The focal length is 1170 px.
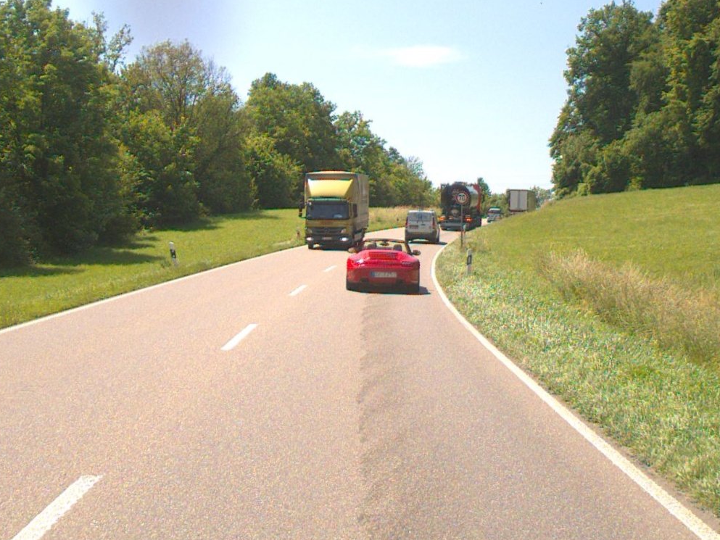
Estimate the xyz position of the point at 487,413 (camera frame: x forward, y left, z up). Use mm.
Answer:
(10235, -1112, -1188)

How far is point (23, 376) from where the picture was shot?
12334 millimetres

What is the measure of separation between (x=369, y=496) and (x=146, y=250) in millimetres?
70400

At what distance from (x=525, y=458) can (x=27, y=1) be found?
2687 inches

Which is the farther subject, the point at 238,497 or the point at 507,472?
the point at 507,472

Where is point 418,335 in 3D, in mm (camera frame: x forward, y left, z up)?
(17801, -889, -956)

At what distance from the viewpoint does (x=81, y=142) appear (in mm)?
70594

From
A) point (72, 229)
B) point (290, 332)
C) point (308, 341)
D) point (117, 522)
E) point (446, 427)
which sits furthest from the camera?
point (72, 229)

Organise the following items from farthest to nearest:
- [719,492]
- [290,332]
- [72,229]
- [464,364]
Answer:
[72,229], [290,332], [464,364], [719,492]

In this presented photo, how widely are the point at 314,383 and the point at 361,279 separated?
15999 millimetres

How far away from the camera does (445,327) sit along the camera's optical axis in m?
19.7

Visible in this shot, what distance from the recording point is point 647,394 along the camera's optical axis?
10.3 meters

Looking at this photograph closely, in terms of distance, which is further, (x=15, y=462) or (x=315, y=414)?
(x=315, y=414)

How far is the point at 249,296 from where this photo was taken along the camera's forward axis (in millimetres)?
26028

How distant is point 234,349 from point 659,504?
9007 mm

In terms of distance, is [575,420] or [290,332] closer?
[575,420]

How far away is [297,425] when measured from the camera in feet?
31.1

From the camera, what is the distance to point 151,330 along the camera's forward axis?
58.8ft

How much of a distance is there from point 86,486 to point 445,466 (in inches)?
92.7

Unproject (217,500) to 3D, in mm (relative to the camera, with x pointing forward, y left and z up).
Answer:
(6711, 812, -1248)

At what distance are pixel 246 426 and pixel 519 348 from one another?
6634 mm

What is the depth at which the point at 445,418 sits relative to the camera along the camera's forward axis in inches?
390

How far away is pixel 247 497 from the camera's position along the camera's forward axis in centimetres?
690
